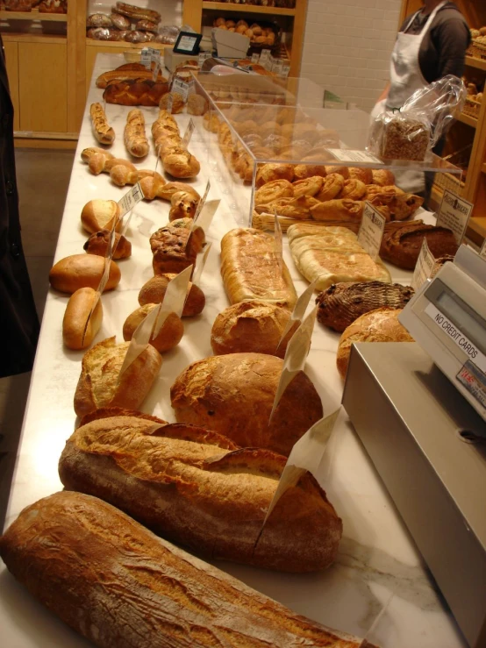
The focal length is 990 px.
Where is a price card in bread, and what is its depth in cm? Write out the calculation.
Position in the image: (303, 459)
Edge pixels: (255, 545), (339, 407)
Size in the image = sqrt((339 - 255)^2 + (545 - 407)^2) = 162 px
Real size ≈ 20.5 cm
Distance = focal length * real size / size in the image = 990 * 20.5 / 162 = 125.3 cm
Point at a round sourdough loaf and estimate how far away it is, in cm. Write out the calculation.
Position in the image: (246, 401)
Edge pixels: (174, 383), (321, 416)
Size in the image = sqrt((321 - 174)^2 + (416 - 383)^2) = 151 px
Real size ≈ 22.3 cm
Distance = focal length * real size / size in the image = 990 * 22.3 / 151 = 146.2 cm
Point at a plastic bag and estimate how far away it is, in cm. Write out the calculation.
Position in the image: (418, 121)
Edge pixels: (376, 154), (464, 85)
Size in the image = sqrt((464 - 376)^2 + (154 - 85)^2) = 112 px
Real size ≈ 26.4 cm
Distance = focal length * real size / size in the image = 990 * 26.4 / 112 = 233.4 cm
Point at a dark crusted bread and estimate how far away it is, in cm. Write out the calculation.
Position in the image: (358, 301)
Edge pixels: (318, 310), (413, 289)
Size in the image = sqrt((413 - 318)^2 + (310 - 289)^2) = 97 px
Real size ≈ 17.9 cm
Distance = focal length * real size / size in the image = 990 * 17.9 / 97 = 182.7 cm
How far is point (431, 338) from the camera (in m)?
1.395
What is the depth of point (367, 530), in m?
1.370
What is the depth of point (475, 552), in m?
1.195
